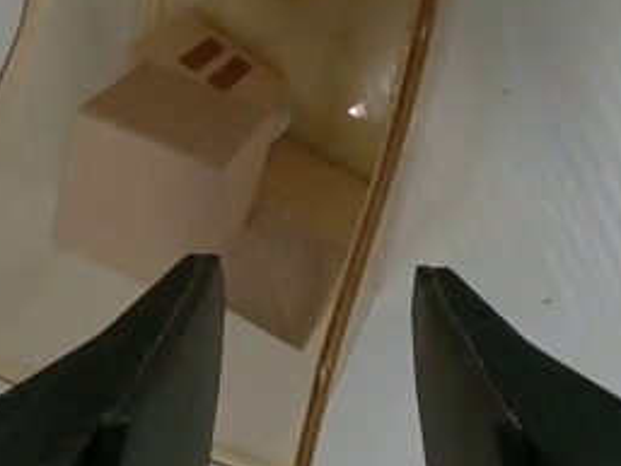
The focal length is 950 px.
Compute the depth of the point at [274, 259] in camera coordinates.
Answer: About 195 millimeters.
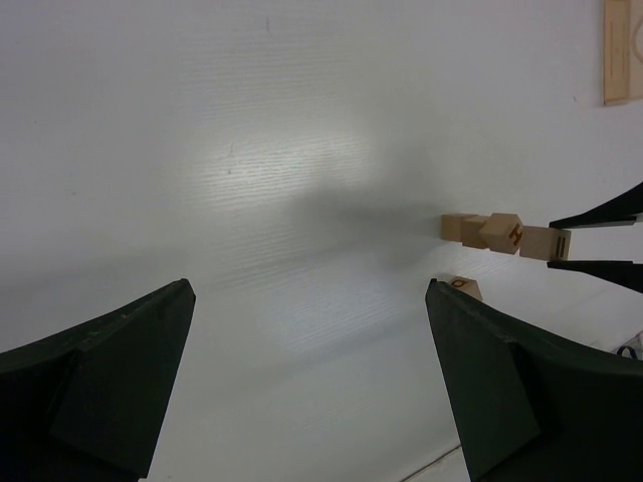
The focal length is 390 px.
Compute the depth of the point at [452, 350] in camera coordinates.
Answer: About 123 millimeters.
